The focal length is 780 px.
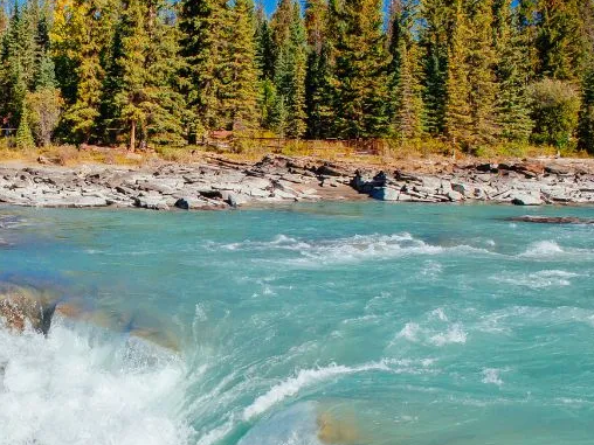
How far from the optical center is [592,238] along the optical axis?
24735mm

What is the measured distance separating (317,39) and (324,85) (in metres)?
16.1

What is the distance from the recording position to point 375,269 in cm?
1842

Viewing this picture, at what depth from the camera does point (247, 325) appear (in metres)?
12.9

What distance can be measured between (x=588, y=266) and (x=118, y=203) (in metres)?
20.1

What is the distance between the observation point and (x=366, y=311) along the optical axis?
557 inches

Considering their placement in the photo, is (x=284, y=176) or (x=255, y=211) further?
(x=284, y=176)

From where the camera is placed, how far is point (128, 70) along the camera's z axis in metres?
45.0

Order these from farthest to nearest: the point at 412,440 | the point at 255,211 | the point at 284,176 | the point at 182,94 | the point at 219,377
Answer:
the point at 182,94 → the point at 284,176 → the point at 255,211 → the point at 219,377 → the point at 412,440

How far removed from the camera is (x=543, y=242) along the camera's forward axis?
78.0 feet

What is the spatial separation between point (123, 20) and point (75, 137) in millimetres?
7806

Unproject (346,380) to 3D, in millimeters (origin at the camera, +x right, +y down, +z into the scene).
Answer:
(631, 2115, 10603)

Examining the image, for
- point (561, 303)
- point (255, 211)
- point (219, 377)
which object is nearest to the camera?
point (219, 377)

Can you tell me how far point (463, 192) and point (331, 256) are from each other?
21258 mm

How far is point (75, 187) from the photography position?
34.8m

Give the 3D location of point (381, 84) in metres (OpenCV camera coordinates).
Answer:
(5.70, -9.64, 56.01)

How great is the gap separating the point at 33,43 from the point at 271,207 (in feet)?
139

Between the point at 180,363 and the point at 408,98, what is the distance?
45814 mm

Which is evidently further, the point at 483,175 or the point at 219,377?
the point at 483,175

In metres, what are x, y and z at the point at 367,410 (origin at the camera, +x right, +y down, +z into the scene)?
(0.82, 2.26, 9.51)

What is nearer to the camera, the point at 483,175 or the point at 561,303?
the point at 561,303

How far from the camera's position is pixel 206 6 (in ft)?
165

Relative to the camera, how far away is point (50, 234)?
74.6 feet
